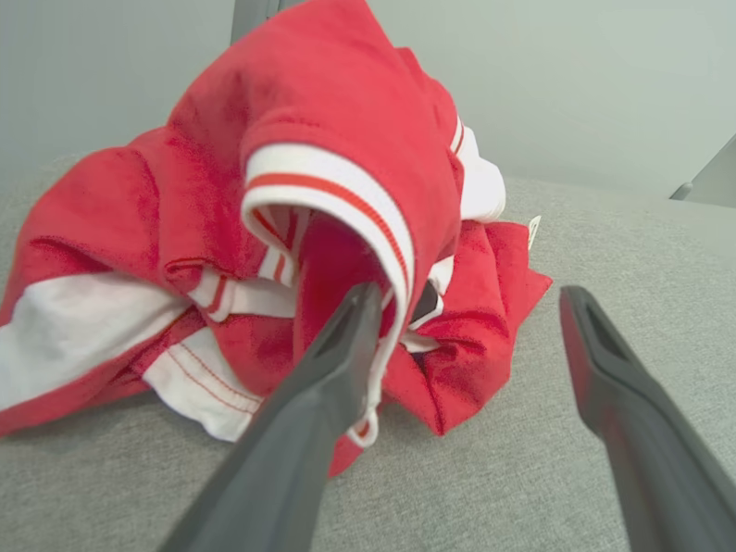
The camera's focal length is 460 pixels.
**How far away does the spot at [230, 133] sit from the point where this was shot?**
Its depth is about 15.3 cm.

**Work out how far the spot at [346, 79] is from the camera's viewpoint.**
12.7 cm or so.

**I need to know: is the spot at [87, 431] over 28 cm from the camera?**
No

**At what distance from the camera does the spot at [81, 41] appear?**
About 48.1 cm.

